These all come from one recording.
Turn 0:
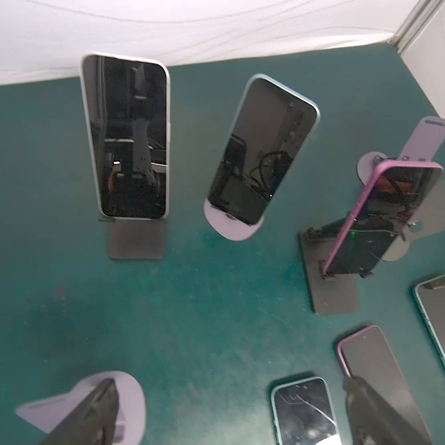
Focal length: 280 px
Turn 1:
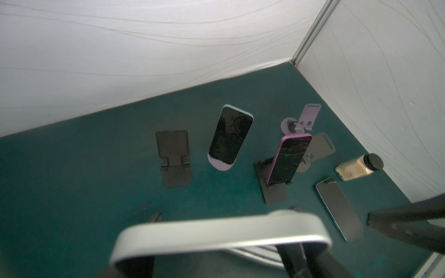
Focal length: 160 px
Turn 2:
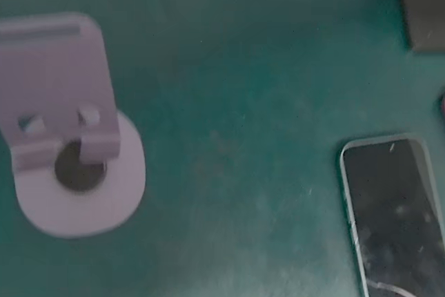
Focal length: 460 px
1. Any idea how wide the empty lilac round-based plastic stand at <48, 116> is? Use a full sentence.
The empty lilac round-based plastic stand at <48, 116> is roughly 64 mm across.
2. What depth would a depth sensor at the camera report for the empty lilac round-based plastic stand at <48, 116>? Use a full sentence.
The empty lilac round-based plastic stand at <48, 116> has a depth from the camera of 245 mm.
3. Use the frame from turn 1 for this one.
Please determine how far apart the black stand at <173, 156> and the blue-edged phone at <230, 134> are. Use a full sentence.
The actual distance between the black stand at <173, 156> and the blue-edged phone at <230, 134> is close to 144 mm.
